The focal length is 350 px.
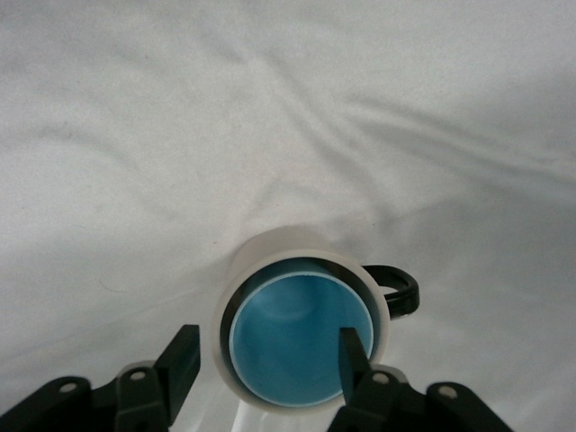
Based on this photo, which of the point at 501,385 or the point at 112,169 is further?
the point at 501,385

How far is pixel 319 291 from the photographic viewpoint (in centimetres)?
24.9

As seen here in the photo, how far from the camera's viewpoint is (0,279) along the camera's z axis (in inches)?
9.53

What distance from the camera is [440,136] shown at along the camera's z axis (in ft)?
0.856

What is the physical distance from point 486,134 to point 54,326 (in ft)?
1.153

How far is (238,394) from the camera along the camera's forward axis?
0.600 feet

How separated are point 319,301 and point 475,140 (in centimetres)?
17.0

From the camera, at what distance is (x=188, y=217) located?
25.0 centimetres

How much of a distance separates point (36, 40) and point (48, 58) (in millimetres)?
12

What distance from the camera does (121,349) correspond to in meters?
0.259

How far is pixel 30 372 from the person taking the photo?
25.4 centimetres

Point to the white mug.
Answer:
(270, 252)

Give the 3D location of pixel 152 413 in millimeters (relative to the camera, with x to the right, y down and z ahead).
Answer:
(-35, 49, 88)

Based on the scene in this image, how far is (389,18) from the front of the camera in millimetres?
244

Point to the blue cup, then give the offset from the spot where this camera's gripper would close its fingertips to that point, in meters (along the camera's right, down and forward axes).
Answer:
(298,342), offset (0.015, 0.019, 0.066)

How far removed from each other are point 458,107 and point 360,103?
0.248 feet

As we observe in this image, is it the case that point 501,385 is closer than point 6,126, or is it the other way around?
point 6,126

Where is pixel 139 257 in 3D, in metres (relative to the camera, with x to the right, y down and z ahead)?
(-0.109, 0.027, 0.250)

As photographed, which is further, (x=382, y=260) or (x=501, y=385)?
(x=501, y=385)
